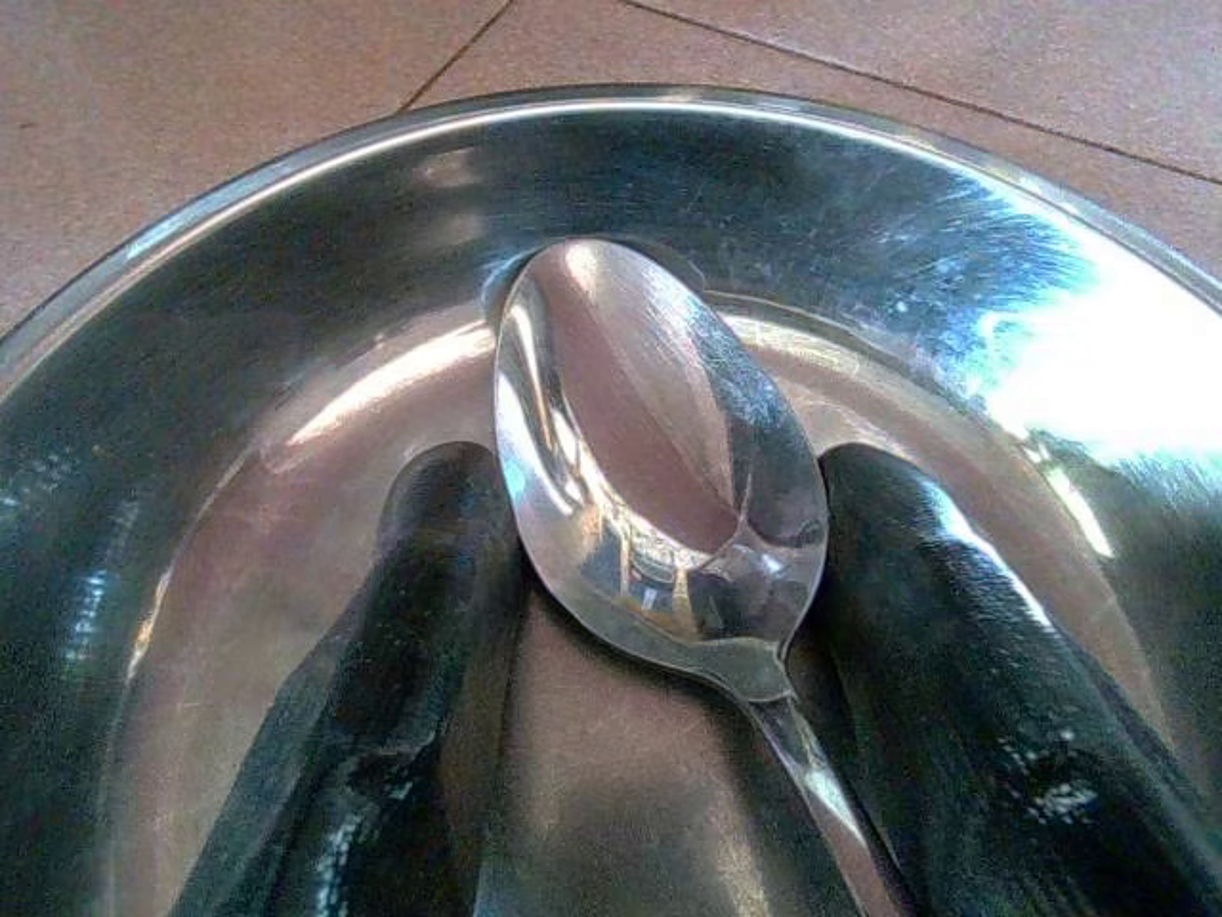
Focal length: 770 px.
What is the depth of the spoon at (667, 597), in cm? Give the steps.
Actual size ~ 3.0 cm
Edges: (581, 622), (823, 552)
Size in the image = sqrt((823 - 581)**2 + (622 - 552)**2) = 252 px
Depth = focal length * actual size / size in the image = 770 * 3.0 / 252 = 9.2 cm
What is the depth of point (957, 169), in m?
0.114
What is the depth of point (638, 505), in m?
0.097
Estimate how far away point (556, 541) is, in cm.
9.7
